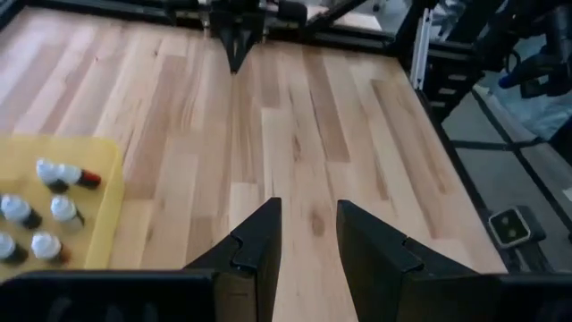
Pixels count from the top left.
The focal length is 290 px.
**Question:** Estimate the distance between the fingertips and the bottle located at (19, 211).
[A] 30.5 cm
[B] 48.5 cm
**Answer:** A

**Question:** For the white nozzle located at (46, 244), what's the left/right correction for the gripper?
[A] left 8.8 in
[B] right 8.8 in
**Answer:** A

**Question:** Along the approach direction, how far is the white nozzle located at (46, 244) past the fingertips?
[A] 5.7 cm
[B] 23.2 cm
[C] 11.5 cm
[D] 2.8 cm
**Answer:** C

